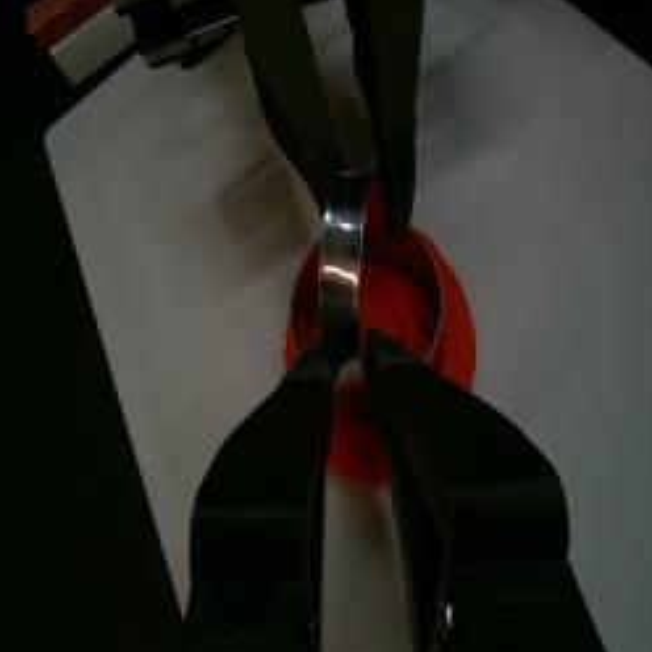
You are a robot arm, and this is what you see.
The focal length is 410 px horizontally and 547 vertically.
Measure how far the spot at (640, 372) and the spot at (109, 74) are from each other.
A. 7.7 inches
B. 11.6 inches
B.

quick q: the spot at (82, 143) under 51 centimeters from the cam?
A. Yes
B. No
A.

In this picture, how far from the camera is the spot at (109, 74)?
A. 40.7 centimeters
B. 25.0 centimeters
B.

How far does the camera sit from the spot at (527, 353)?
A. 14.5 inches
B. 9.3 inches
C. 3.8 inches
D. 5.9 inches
D.

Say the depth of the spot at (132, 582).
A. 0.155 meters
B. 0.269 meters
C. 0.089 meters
A.

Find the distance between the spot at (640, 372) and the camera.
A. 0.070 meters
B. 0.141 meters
B.

